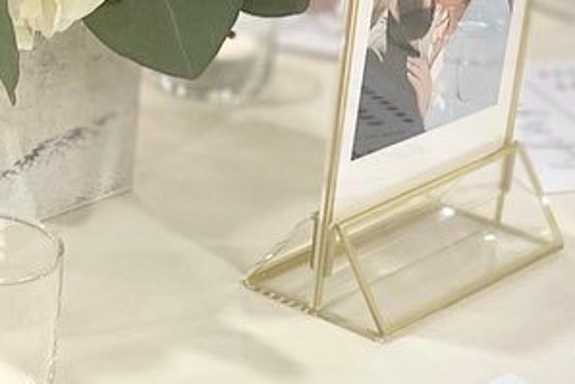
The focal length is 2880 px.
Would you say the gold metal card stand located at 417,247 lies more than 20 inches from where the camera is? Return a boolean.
true
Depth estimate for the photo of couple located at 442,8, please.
96 centimetres
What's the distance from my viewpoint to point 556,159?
108 centimetres
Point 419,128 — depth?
97 centimetres
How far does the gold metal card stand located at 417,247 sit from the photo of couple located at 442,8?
9 centimetres
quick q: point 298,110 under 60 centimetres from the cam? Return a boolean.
false
